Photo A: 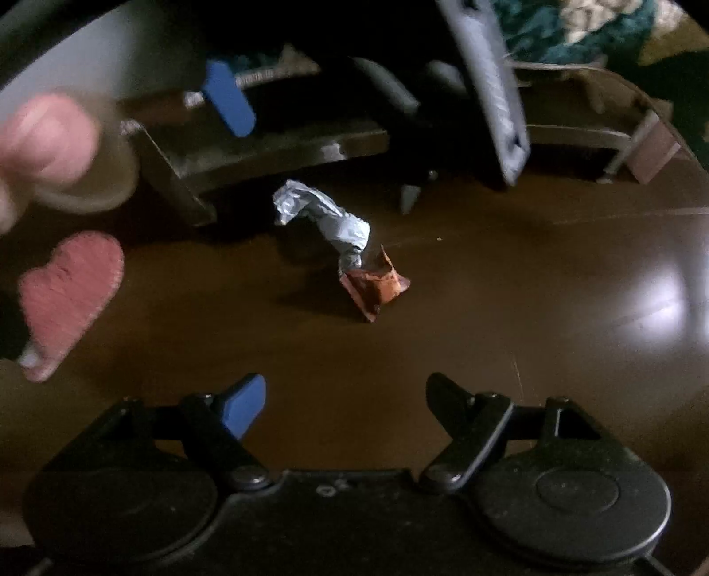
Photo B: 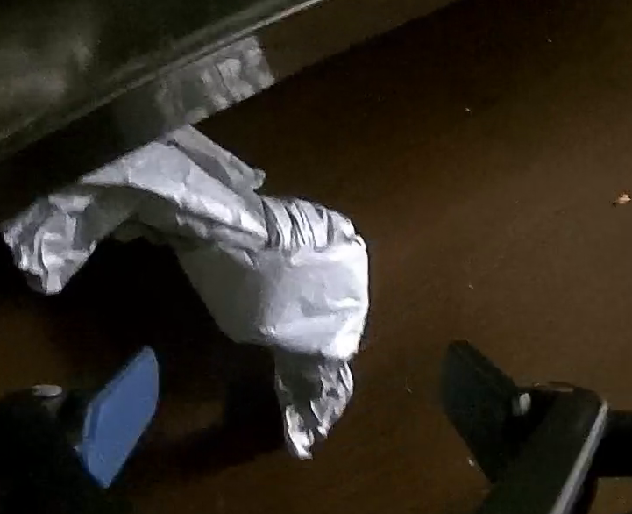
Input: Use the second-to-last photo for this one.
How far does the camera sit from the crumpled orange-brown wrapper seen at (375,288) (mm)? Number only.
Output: 322
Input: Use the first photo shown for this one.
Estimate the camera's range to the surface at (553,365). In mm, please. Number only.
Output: 317
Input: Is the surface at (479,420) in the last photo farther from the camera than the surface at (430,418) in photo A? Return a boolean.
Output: False
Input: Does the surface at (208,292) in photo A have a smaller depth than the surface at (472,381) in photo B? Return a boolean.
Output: False
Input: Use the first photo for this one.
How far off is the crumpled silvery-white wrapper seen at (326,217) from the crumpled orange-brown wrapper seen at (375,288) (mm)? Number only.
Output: 92
